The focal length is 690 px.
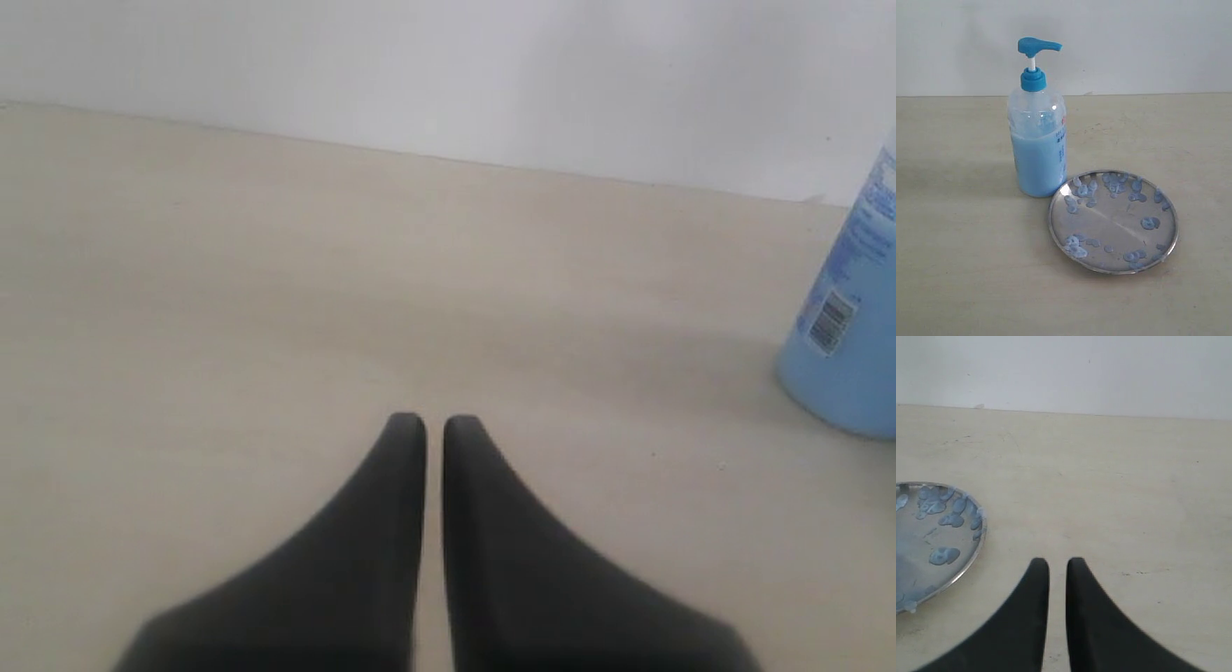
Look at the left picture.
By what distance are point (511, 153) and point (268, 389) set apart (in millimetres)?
346

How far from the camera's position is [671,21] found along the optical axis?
538 mm

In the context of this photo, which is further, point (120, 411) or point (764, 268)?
point (764, 268)

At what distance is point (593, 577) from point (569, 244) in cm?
46.7

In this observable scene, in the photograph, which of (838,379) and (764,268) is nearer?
(838,379)

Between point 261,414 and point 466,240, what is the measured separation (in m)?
0.223

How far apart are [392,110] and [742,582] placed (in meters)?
0.455

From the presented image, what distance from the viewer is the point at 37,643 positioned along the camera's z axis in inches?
9.68

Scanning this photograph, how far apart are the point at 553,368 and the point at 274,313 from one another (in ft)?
0.560

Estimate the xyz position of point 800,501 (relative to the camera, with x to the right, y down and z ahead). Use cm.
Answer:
(16.7, 9.3, 32.9)

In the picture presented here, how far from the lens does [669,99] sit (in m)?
0.577

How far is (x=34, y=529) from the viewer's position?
28.3 centimetres

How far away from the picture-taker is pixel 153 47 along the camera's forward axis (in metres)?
0.581

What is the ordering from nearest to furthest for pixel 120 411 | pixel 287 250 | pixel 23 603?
pixel 23 603 < pixel 120 411 < pixel 287 250

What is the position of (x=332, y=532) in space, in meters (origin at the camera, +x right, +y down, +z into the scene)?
(-0.012, 0.025, 0.077)

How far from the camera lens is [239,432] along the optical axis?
0.336 metres

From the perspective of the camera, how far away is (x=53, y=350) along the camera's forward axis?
14.78 inches

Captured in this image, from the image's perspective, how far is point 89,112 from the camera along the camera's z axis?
0.628m

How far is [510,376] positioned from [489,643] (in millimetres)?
336

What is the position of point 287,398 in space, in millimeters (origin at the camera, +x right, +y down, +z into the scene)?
(-82, 48, 358)

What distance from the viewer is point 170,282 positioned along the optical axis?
43.8 cm

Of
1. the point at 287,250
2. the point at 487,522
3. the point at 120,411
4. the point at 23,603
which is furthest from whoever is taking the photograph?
the point at 287,250

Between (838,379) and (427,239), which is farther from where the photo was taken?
(427,239)
